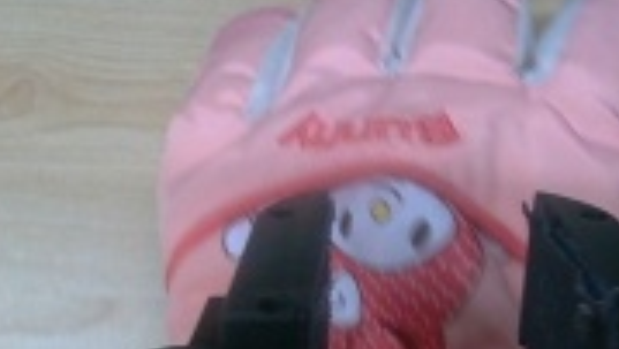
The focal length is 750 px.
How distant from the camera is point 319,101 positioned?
14.1 cm

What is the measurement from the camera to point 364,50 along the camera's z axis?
152 mm

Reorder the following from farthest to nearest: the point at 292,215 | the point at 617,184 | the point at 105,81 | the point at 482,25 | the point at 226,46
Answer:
the point at 105,81
the point at 226,46
the point at 482,25
the point at 617,184
the point at 292,215

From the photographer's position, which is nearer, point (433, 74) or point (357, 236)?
point (357, 236)

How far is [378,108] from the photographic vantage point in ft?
0.434

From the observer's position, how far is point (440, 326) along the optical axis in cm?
10.7

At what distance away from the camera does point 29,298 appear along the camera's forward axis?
0.175 metres

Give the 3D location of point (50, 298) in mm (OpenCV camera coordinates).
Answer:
(-59, 29, 175)

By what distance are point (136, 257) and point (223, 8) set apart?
85 mm

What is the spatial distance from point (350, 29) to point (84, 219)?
0.267ft

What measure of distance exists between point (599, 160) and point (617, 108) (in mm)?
13

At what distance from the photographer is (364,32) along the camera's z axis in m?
0.155

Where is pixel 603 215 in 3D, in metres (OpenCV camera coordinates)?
(0.038, 0.005, 0.094)

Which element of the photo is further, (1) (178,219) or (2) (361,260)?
(1) (178,219)

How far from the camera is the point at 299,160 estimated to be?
5.28 inches

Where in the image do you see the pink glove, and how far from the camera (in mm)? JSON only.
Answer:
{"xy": [420, 312], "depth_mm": 108}

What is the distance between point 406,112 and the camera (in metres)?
0.130

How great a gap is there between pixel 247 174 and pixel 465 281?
0.045 m
